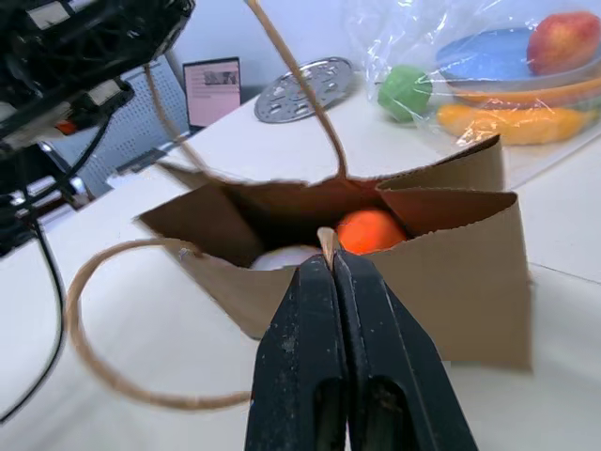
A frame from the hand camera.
[request] Of the two, point (329, 310) and point (501, 202), which is closest to the camera?
1. point (329, 310)
2. point (501, 202)
[reply] 1
[request] Give the depth of point (23, 109) relative to the camera.
1. 15.1 centimetres
2. 56.9 centimetres
3. 110.6 centimetres
4. 29.3 centimetres
[reply] 1
[request] At what distance from the camera does point (299, 324) appear?
1. 4.1 centimetres
2. 6.7 centimetres
3. 2.5 centimetres
4. 1.5 centimetres
[reply] 2
